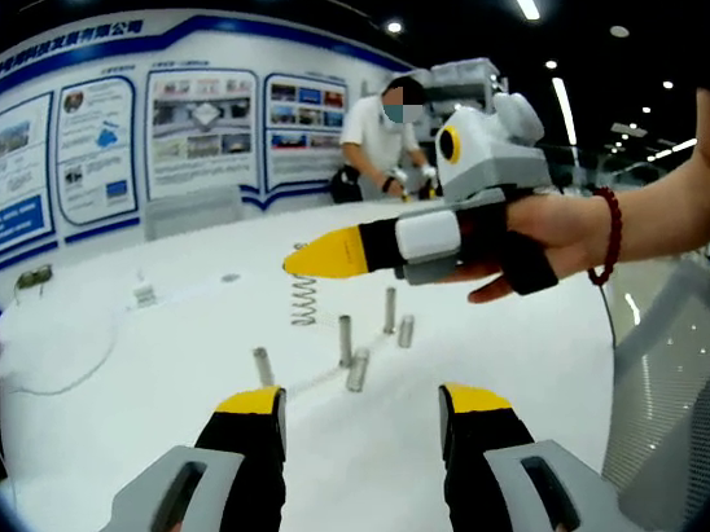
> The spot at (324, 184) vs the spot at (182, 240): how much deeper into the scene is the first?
74.2in
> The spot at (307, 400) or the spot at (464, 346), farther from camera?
the spot at (464, 346)
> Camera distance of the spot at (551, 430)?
6.3in
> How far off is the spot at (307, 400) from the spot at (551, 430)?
8.7in
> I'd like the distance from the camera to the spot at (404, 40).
110.3in
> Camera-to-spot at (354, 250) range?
5.6in
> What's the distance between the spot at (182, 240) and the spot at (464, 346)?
35.6in
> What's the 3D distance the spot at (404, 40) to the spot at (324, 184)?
97.7in
